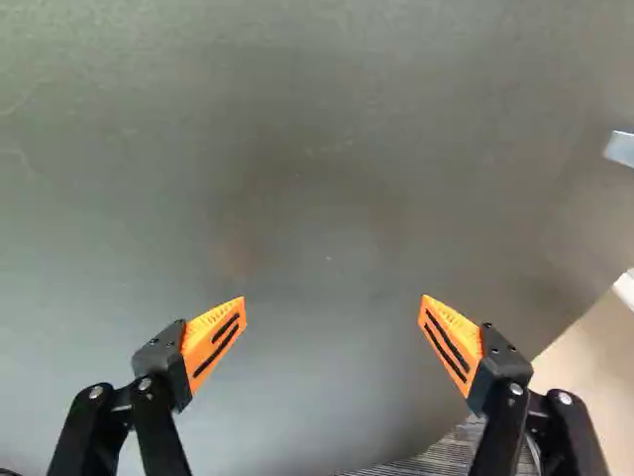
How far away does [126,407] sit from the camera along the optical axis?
10.0cm

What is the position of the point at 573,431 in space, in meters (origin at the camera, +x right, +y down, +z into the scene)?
(0.093, 0.069, 0.084)

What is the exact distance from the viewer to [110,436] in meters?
0.10

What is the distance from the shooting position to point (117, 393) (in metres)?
0.10

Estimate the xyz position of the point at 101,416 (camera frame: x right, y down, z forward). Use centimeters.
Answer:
(-9.0, 6.8, 9.2)

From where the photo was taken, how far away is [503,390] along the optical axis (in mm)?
102

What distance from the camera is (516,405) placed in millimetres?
95

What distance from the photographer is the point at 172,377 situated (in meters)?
0.11

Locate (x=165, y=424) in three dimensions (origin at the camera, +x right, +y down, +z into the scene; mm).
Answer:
(-60, 67, 88)

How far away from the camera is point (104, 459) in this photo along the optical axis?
0.286ft

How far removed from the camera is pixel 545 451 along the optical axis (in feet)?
0.32

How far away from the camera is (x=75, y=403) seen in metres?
0.09
